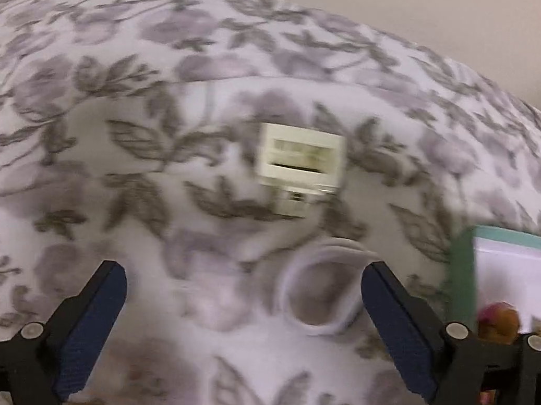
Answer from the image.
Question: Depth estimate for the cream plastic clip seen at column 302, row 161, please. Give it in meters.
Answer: 0.190 meters

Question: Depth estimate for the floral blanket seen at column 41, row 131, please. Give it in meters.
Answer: 0.212 meters

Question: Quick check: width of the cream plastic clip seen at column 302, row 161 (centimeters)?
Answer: 5.2 centimeters

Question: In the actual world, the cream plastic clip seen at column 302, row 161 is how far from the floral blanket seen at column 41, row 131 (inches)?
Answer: 7.6 inches

